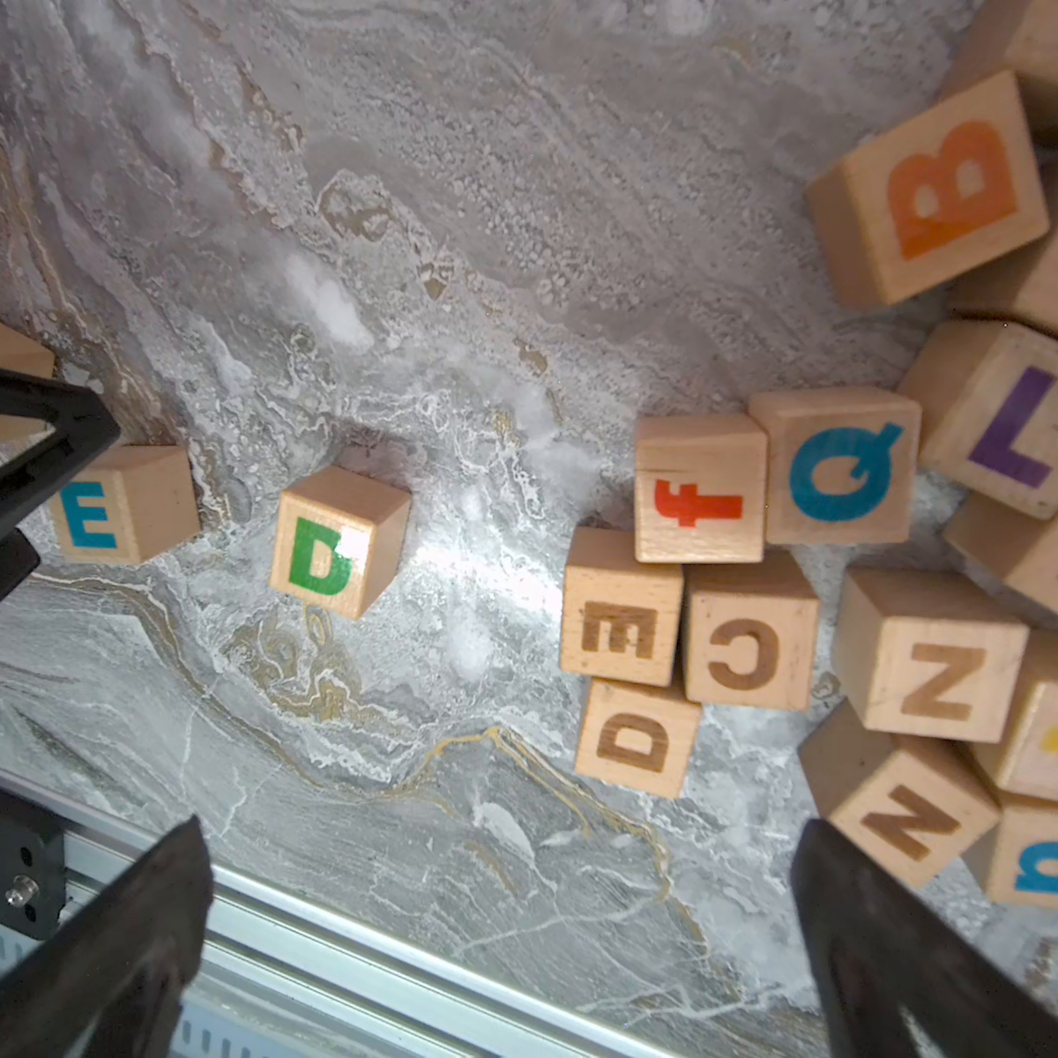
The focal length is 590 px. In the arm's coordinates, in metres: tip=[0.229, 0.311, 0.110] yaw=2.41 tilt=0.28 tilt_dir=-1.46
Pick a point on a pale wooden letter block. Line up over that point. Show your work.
Pale wooden letter block: at (1030, 406)
Going straight down, the gripper lands at: (550, 646)
Error right in the image ≈ 0.096 m
Error up in the image ≈ 0.064 m
Image right, in the arm's axes = (cos(yaw), sin(yaw)) = (cos(2.41), sin(2.41)) = (-0.744, 0.668)
Image up, in the arm's axes = (-sin(yaw), cos(yaw)) = (-0.668, -0.744)
Move = error right × image right + error up × image up = 0.096 × (-0.744, 0.668) + 0.064 × (-0.668, -0.744) = (-0.114, 0.017) m
Goal = tip + move = (0.229, 0.311) + (-0.114, 0.017) = (0.115, 0.328) m
Distance to move = √((-0.114)² + 0.017²) = 0.115 m
Lined up before the move (within 0.02 m)? 0.115 ≥ 0.02, so no
